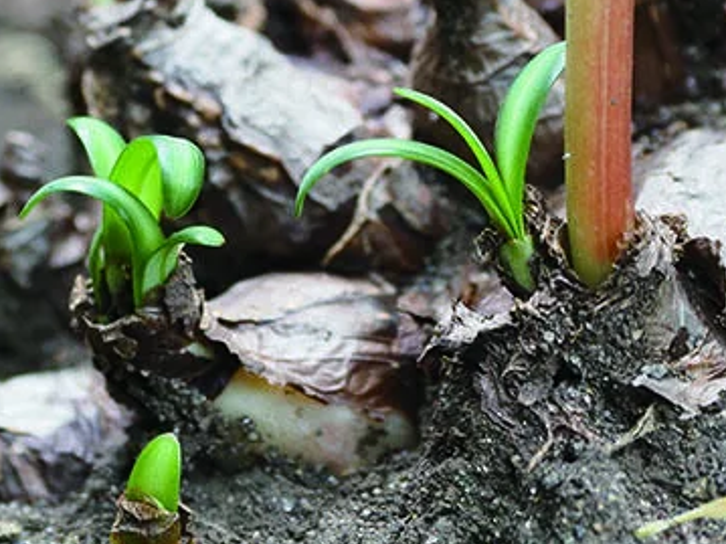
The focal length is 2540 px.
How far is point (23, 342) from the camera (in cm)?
42.8
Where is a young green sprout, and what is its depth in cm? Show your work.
Position in the image: (486, 168)
Opposite edges: (302, 185), (528, 148)
Apparent size = √((528 - 302)² + (185 - 148)²) = 229 px
Physical size ≈ 3.2 cm
Distance = focal length × physical size / apparent size = 2540 × 3.2 / 229 = 35.5 cm
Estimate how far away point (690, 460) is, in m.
0.342
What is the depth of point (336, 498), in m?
0.370
